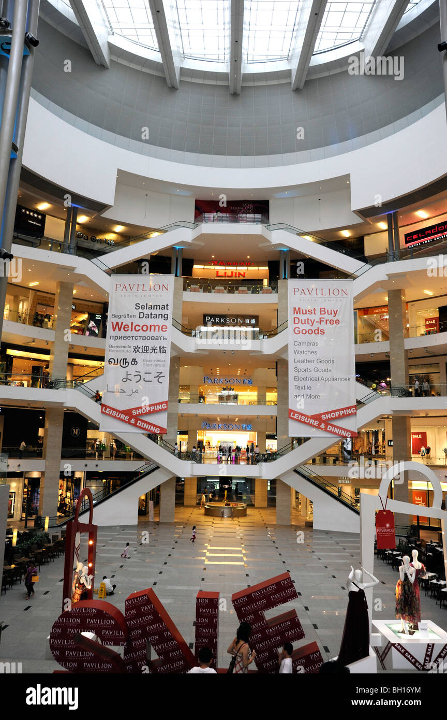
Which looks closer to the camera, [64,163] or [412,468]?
[412,468]

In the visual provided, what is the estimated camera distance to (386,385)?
868 inches

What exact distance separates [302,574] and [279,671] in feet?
27.4

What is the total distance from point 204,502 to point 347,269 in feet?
56.1

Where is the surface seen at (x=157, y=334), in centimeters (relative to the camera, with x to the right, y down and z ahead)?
(-185, -72, 1353)

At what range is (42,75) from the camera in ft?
73.0

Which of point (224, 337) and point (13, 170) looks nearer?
point (13, 170)

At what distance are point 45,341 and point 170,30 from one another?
16568 mm

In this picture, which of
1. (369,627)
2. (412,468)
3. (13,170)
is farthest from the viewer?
(412,468)

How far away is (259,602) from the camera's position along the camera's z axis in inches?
314

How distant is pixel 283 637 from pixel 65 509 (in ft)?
63.7

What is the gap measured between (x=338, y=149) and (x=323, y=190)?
2168mm

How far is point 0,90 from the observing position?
556cm

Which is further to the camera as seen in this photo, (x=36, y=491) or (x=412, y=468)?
(x=36, y=491)

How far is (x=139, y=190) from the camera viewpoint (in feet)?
89.0

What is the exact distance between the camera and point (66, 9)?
22594 mm

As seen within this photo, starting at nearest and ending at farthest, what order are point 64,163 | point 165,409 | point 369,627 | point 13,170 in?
point 13,170 → point 369,627 → point 165,409 → point 64,163

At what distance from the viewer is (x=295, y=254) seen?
1108 inches

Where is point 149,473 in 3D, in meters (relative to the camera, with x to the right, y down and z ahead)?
(-3.56, 5.45, 23.16)

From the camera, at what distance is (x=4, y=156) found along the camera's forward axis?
534 cm

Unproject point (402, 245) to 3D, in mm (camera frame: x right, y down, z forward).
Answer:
(9942, -6355, 26781)

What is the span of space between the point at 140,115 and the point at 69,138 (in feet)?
18.7

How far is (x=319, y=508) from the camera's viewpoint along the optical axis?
23031 mm
